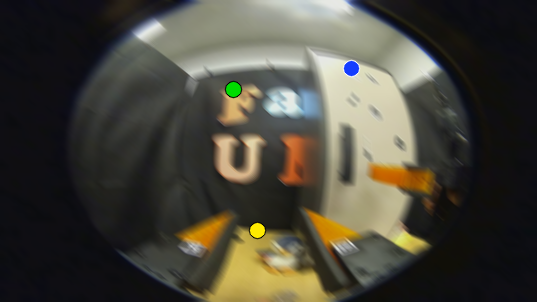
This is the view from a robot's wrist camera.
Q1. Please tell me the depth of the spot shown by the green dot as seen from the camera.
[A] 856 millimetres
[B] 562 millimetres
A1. A

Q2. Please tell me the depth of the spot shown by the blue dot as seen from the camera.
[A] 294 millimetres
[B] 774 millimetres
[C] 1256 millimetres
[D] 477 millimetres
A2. A

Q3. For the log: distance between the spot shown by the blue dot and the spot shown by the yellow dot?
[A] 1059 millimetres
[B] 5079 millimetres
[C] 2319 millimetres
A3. A

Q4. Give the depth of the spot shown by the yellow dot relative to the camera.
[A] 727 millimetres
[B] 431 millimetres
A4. A

